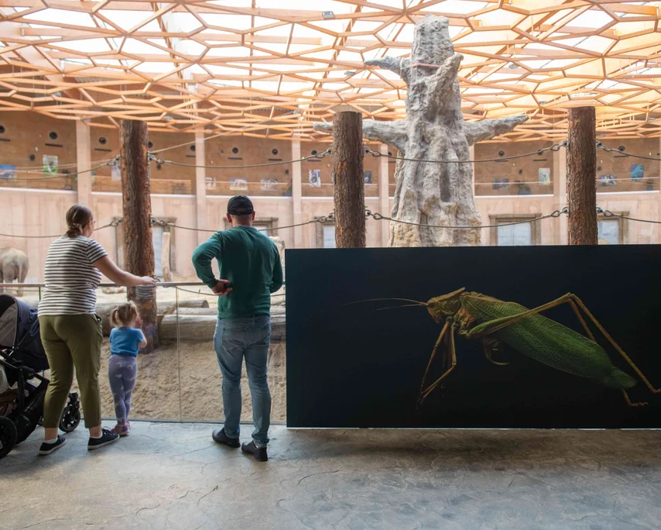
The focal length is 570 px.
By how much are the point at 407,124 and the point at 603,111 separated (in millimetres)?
19386

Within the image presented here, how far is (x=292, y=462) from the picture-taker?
346cm

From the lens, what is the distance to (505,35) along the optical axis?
16411 mm

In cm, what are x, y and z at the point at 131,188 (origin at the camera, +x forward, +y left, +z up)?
(627, 219, 84)

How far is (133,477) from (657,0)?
47.3 ft

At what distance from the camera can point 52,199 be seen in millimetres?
23087

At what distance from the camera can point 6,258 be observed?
16112 millimetres

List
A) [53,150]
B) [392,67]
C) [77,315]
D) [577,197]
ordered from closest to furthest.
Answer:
[77,315] < [577,197] < [392,67] < [53,150]

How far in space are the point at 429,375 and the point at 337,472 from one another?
100cm

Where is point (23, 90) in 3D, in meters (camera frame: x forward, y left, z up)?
(19.06, 10.25, 5.83)

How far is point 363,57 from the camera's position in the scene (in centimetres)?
1811

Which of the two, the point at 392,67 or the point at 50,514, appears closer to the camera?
the point at 50,514

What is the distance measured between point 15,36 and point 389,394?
16340mm

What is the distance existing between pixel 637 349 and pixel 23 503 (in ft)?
12.6

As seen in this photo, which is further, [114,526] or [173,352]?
[173,352]

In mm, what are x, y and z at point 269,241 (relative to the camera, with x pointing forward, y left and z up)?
(3667, 390, 151)

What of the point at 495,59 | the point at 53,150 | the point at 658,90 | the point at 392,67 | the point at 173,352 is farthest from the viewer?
the point at 53,150

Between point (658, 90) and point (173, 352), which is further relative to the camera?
point (658, 90)

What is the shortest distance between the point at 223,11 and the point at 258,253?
12057 mm

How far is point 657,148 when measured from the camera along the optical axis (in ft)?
97.0

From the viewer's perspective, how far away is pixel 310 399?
4006 mm

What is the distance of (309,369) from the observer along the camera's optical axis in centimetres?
399

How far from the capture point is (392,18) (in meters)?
14.3
